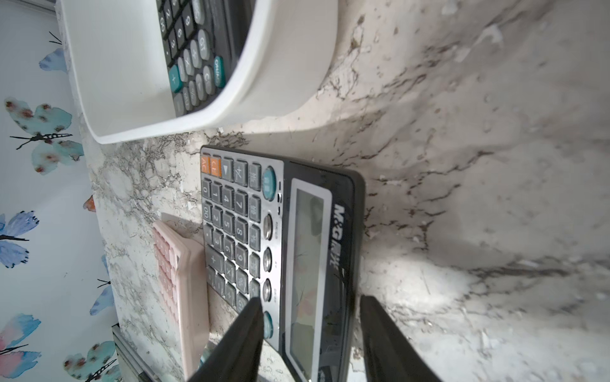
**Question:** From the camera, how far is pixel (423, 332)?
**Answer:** 4.5 in

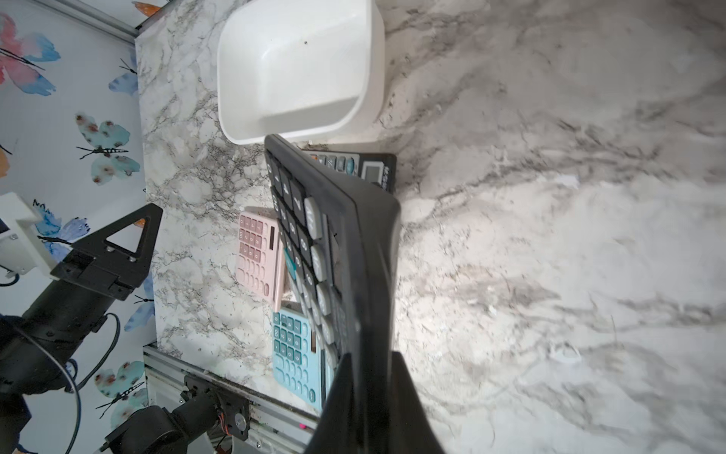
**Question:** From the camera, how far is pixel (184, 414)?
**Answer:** 17.8 in

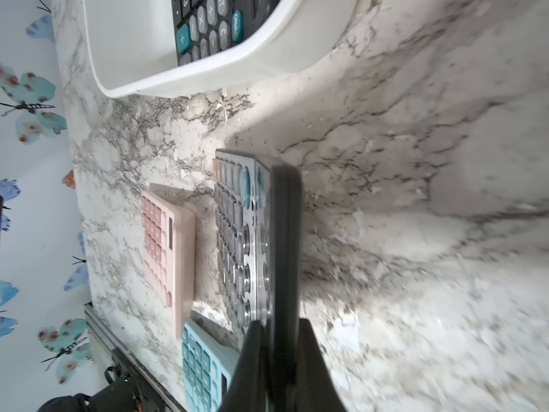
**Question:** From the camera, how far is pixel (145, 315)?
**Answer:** 14.3 in

